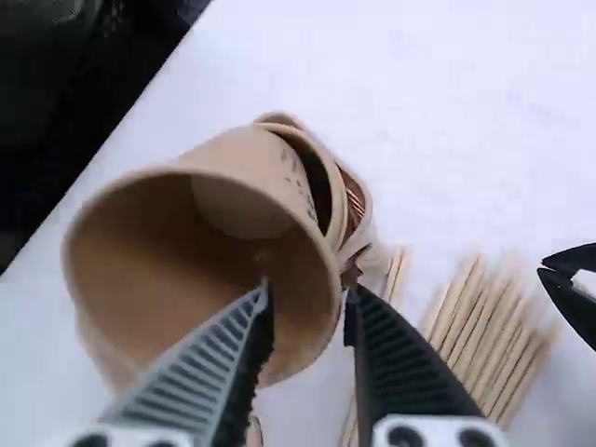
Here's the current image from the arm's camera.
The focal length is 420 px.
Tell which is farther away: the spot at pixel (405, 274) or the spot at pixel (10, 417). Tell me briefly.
The spot at pixel (10, 417) is further away.
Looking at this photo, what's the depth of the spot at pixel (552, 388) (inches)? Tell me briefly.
10.7in from the camera.
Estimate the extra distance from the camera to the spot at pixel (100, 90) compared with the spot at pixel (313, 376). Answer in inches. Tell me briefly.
It's 6.9in deeper.
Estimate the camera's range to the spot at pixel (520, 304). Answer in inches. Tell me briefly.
11.0in, roughly.
